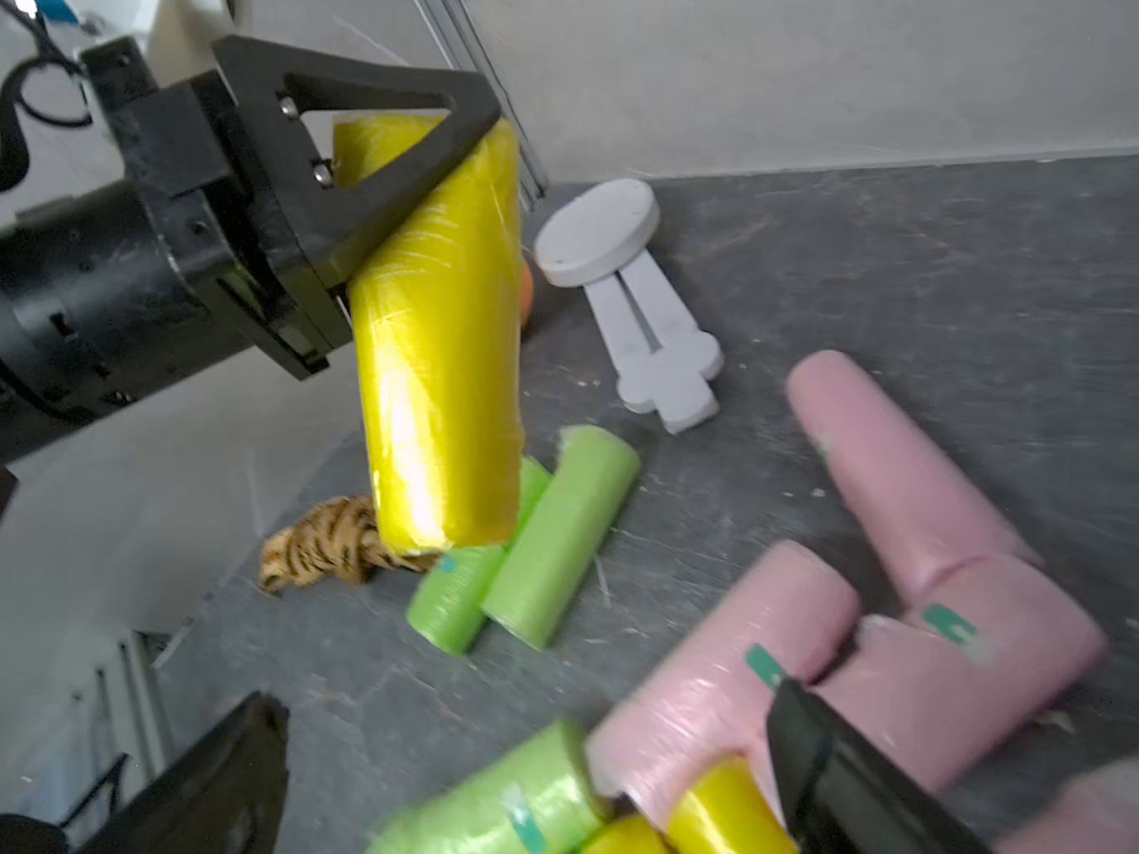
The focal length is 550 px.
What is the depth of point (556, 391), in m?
0.494
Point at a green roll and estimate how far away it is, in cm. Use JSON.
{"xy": [550, 554], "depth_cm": 34.8}
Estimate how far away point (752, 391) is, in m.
0.392
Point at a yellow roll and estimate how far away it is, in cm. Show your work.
Pixel: (434, 292)
Opposite edges: (433, 191), (439, 550)
Size in pixels = sqrt((439 - 433)^2 + (550 - 191)^2) = 359 px
Actual size ≈ 9.4 cm
Distance = focal length * actual size / size in pixels = 550 * 9.4 / 359 = 14.4 cm
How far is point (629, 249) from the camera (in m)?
0.498
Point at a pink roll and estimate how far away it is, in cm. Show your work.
Pixel: (776, 630)
Opposite edges: (617, 795), (833, 570)
Size in pixels = sqrt((833 - 617)^2 + (795 - 570)^2) = 312 px
Actual size ≈ 13.7 cm
Distance = focal length * actual size / size in pixels = 550 * 13.7 / 312 = 24.2 cm
